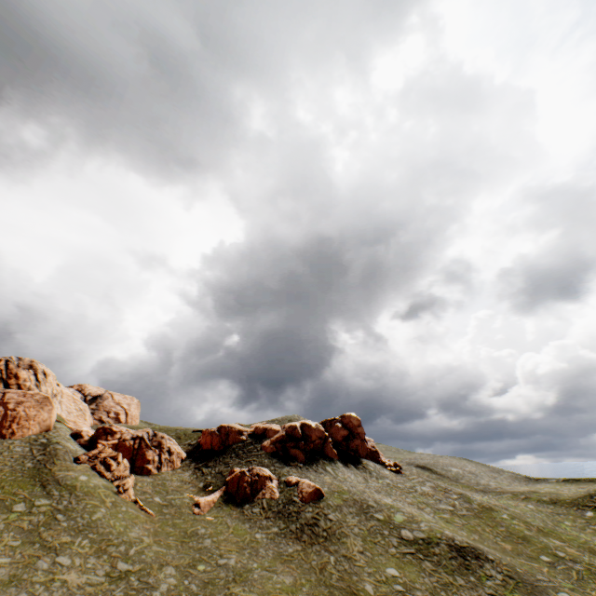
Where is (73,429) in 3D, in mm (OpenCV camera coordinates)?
(-33819, 19816, 44812)

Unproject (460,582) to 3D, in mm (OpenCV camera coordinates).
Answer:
(14093, 24673, 25844)

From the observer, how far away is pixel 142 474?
1517 inches

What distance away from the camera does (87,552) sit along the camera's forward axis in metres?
22.3

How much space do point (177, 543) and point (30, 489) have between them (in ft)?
45.0

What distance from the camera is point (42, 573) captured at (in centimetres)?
1952

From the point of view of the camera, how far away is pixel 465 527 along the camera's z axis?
3534cm

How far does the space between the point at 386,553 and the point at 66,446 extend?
37.1 meters

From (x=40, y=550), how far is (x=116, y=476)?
12301 mm

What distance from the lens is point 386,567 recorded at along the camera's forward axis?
26391 millimetres

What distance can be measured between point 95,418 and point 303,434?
49083 millimetres

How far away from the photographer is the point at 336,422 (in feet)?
181

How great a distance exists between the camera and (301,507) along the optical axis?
1297 inches

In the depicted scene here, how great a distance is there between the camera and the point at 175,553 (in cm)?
2525

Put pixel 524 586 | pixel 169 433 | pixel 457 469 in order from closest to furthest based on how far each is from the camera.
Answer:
pixel 524 586 → pixel 169 433 → pixel 457 469

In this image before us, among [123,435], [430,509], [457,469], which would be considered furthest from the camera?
[457,469]

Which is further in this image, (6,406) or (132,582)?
(6,406)

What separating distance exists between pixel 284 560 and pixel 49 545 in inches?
714

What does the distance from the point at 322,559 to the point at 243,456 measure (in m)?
20.2

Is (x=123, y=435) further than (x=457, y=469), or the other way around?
(x=457, y=469)

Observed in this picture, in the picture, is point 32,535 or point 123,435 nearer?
point 32,535

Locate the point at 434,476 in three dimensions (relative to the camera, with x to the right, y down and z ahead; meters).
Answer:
(29.21, 38.19, 63.81)

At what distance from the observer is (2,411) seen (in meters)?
35.4
